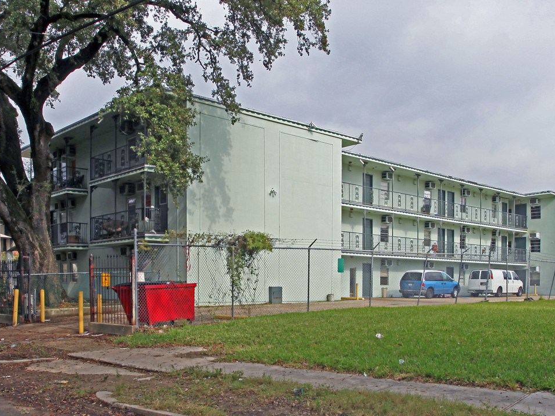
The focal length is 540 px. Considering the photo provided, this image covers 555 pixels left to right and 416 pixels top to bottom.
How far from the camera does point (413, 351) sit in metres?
9.01

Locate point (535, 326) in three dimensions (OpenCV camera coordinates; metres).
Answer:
(5.55, 2.56, 11.41)

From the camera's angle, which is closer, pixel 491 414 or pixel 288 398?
pixel 491 414

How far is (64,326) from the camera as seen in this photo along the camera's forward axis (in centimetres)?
1632

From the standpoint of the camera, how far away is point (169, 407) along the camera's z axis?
6.52m

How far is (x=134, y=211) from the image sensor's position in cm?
2661

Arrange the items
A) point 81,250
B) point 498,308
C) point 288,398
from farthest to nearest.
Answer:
point 81,250
point 498,308
point 288,398

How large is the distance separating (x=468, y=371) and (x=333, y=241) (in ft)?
73.0

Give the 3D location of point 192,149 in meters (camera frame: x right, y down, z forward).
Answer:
(-3.69, -2.53, 23.79)

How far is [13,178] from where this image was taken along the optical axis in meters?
21.6

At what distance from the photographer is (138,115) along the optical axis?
19.7 metres

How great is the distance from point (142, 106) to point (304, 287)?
1235cm

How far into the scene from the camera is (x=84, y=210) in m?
31.2

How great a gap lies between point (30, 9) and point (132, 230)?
10.5 metres

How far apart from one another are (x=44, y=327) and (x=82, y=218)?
15779mm

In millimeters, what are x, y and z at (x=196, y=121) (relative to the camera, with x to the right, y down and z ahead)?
(-3545, -3840, 24145)

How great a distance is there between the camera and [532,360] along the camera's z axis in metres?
7.90

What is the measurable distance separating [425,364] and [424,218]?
1185 inches

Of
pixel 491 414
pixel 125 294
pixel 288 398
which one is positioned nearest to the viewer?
pixel 491 414

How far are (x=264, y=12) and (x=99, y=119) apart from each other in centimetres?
1045

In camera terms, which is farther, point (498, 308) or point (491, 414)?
point (498, 308)

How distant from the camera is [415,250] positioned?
122 ft

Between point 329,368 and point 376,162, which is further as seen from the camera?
point 376,162
